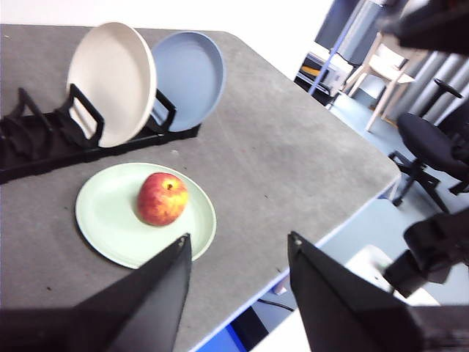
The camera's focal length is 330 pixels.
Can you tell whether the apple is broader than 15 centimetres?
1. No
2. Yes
1
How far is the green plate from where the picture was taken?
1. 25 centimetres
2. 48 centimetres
2
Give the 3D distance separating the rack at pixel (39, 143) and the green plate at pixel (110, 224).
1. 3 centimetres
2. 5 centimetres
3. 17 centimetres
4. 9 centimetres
3
